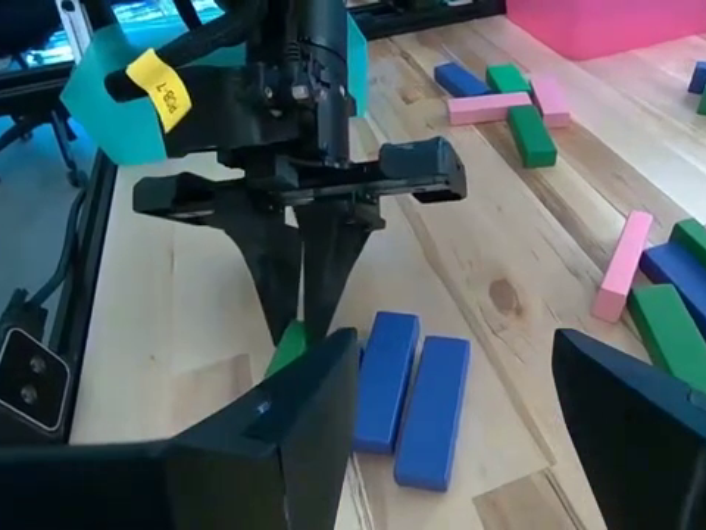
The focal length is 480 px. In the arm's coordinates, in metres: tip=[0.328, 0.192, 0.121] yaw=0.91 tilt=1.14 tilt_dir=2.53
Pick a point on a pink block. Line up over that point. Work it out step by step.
Pink block: pixel (624, 264)
Going straight down, the gripper lands at: (479, 526)
Offset right in the picture ≈ 0.095 m
Offset up in the picture ≈ 0.132 m
Picture right, in the arm's axes = (cos(yaw), sin(yaw)) = (cos(0.91), sin(0.91)) = (0.614, 0.790)
Picture up, in the arm's axes = (-sin(yaw), cos(yaw)) = (-0.790, 0.614)
Move = offset right · picture right + offset up · picture up = 0.095 · (0.614, 0.790) + 0.132 · (-0.790, 0.614) = (-0.046, 0.156) m
Goal = tip + move = (0.328, 0.192) + (-0.046, 0.156) = (0.282, 0.348) m
Length of the move = √((-0.046)² + 0.156²) = 0.163 m
Lined up already (within 0.02 m)? 0.163 ≥ 0.02, so no
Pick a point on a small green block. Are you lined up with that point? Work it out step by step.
Small green block: pixel (525, 122)
Going straight down, the gripper lands at: (479, 526)
Offset right in the picture ≈ 0.063 m
Offset up in the picture ≈ 0.308 m
Picture right, in the arm's axes = (cos(yaw), sin(yaw)) = (cos(0.91), sin(0.91)) = (0.614, 0.790)
Picture up, in the arm's axes = (-sin(yaw), cos(yaw)) = (-0.790, 0.614)
Move = offset right · picture right + offset up · picture up = 0.063 · (0.614, 0.790) + 0.308 · (-0.790, 0.614) = (-0.205, 0.239) m
Goal = tip + move = (0.328, 0.192) + (-0.205, 0.239) = (0.123, 0.431) m
Length of the move = √((-0.205)² + 0.239²) = 0.315 m
Lined up (within 0.02 m)? 0.315 ≥ 0.02, so no
